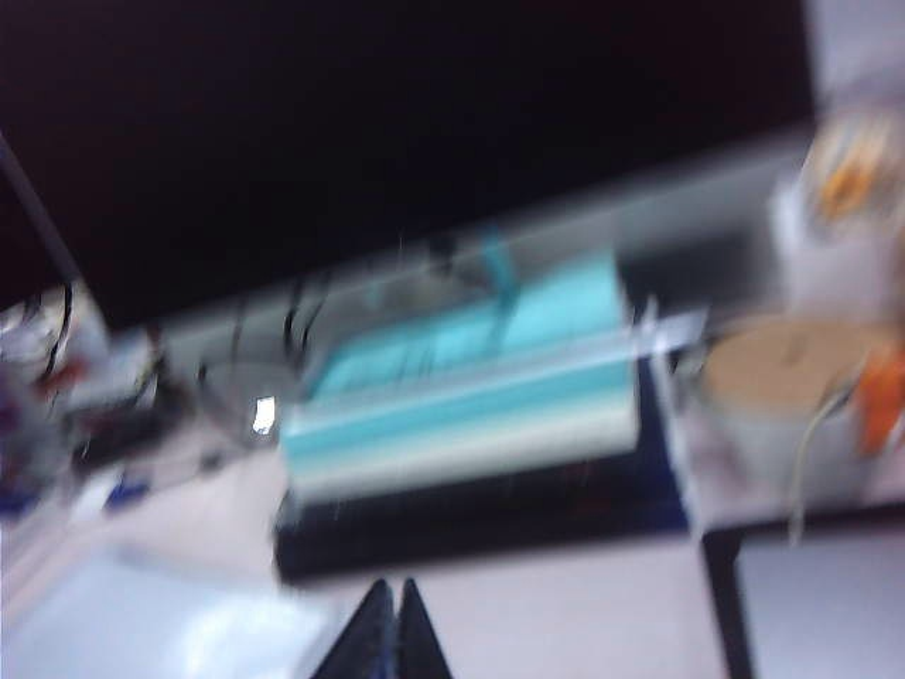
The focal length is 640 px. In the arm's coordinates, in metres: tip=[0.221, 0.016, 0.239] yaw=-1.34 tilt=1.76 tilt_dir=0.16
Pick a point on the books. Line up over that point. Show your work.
Books: pixel (468, 410)
Where the gripper would land: below the picture
Offset right in the picture ≈ -0.033 m
Offset up in the picture ≈ 0.312 m
Picture right, in the arm's axes = (cos(yaw), sin(yaw)) = (cos(-1.34), sin(-1.34)) = (0.229, -0.973)
Picture up, in the arm's axes = (-sin(yaw), cos(yaw)) = (0.973, 0.229)
Move = offset right × picture right + offset up × picture up = -0.033 × (0.229, -0.973) + 0.312 × (0.973, 0.229) = (0.296, 0.104) m
Goal = tip + move = (0.221, 0.016) + (0.296, 0.104) = (0.517, 0.120) m
Distance to move = √(0.296² + 0.104²) = 0.314 m
Lined up already (within 0.02 m)? 0.314 ≥ 0.02, so no
